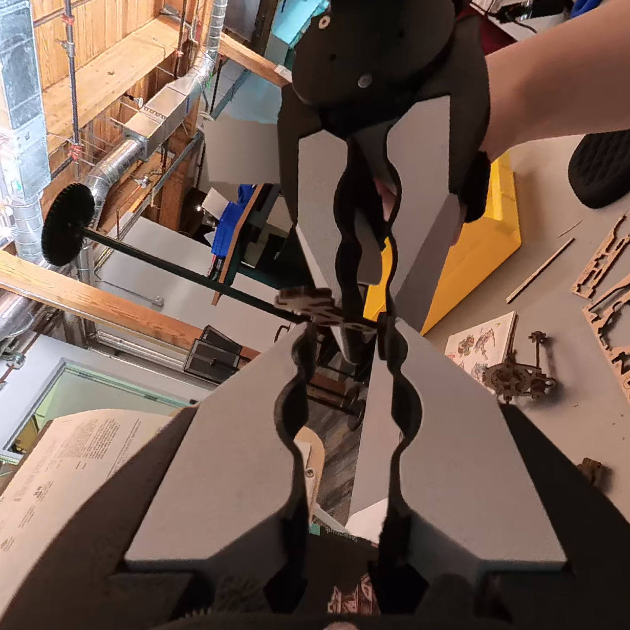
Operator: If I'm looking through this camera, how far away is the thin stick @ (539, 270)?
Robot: 469 mm.
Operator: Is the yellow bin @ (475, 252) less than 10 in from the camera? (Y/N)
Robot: N.
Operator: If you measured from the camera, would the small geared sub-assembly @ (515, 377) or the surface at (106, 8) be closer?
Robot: The small geared sub-assembly @ (515, 377).
